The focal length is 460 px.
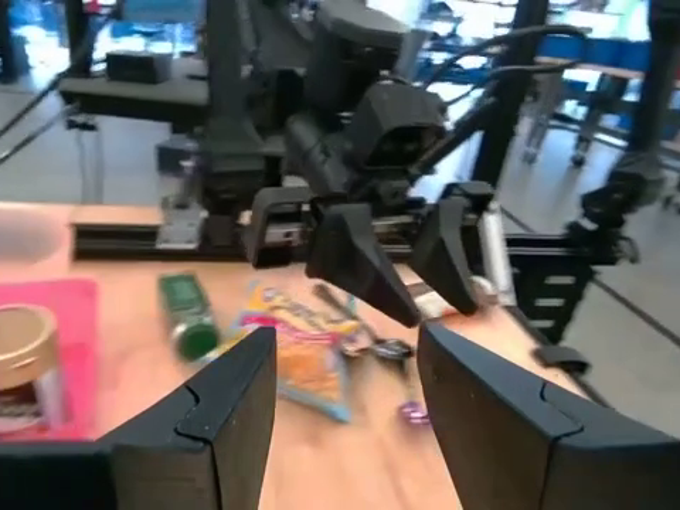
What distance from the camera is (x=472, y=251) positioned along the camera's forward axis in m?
0.691

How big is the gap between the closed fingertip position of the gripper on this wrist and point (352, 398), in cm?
33.5

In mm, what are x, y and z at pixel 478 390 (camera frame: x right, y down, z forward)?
(23, 22, 77)

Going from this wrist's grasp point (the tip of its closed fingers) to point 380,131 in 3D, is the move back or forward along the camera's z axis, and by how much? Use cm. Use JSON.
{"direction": "forward", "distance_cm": 16.9}

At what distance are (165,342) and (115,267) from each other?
6.65 inches

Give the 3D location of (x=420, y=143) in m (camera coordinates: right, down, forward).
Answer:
(0.051, -0.072, 0.302)

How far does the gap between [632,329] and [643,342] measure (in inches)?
3.91

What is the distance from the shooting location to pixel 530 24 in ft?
1.851

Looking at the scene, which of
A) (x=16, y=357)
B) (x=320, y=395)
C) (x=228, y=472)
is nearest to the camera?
(x=228, y=472)

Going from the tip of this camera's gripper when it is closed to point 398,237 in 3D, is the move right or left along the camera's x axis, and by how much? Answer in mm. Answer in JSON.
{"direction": "right", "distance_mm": 41}

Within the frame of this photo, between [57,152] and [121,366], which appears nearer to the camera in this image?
[121,366]

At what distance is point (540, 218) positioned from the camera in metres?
3.210

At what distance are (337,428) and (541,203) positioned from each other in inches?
137.43

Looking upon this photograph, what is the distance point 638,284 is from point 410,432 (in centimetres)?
283.3

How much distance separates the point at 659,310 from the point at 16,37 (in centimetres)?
568.9

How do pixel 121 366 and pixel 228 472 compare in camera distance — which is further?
pixel 121 366

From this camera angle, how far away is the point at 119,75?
2.957 feet

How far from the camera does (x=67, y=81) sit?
34.57 inches

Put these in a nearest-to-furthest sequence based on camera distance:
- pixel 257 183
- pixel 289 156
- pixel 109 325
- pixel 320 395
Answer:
1. pixel 289 156
2. pixel 320 395
3. pixel 109 325
4. pixel 257 183

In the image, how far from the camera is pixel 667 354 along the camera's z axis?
211.5cm

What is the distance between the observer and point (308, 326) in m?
0.426

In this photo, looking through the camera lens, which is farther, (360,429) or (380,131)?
(360,429)

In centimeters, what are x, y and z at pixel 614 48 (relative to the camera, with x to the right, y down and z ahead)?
(212.7, -160.8, 375.9)

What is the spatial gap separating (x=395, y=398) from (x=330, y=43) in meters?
0.310

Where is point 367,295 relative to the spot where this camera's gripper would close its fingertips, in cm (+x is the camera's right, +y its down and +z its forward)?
(1.5, 0.4, 16.6)

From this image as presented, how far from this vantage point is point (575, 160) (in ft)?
15.170

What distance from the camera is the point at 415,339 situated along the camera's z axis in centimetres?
52.4
